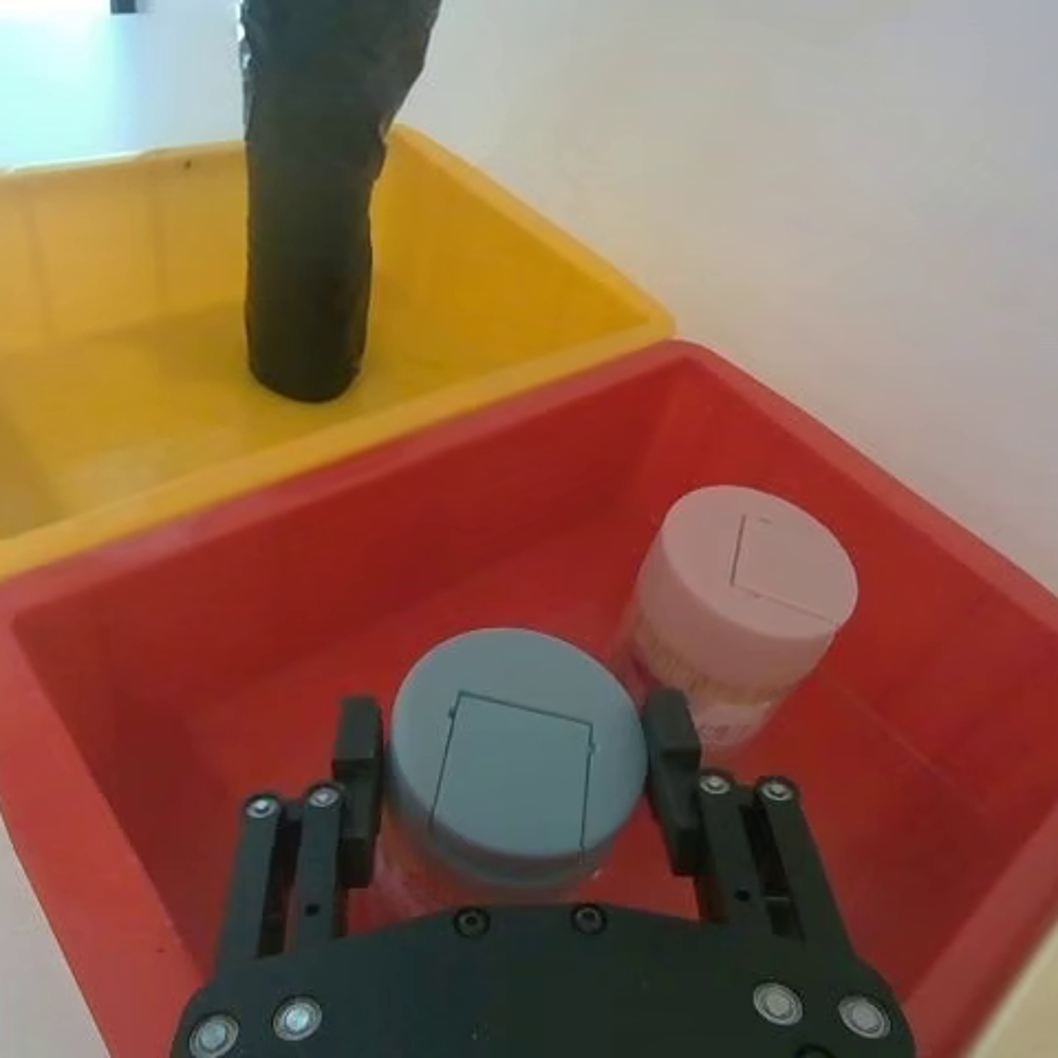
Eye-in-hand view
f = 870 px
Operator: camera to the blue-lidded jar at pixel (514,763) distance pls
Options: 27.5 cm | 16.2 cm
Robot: 16.2 cm
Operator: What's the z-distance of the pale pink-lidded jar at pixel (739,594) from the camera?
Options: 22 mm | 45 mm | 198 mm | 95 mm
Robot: 198 mm
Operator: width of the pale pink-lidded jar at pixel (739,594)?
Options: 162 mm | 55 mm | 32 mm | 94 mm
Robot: 55 mm
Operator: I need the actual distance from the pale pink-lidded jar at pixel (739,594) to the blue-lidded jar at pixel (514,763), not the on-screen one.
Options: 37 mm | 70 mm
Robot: 70 mm
